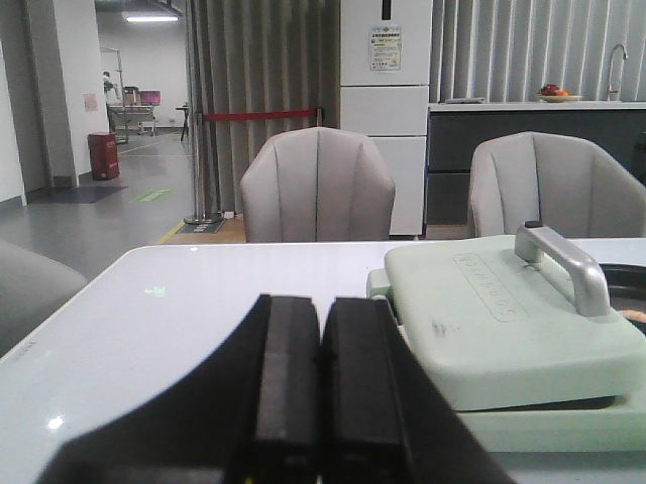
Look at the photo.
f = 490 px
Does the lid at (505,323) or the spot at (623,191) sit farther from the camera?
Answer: spot at (623,191)
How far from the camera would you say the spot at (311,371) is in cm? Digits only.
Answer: 8.7
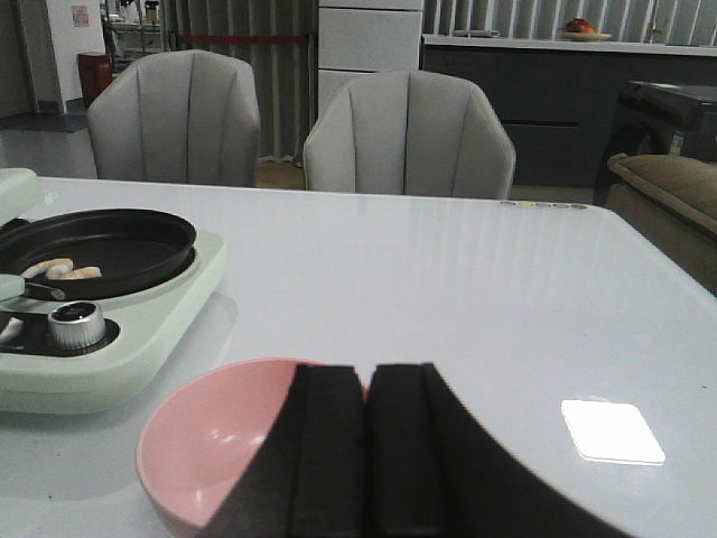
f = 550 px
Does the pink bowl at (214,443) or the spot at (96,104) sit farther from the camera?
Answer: spot at (96,104)
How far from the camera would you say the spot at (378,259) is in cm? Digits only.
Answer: 67.9
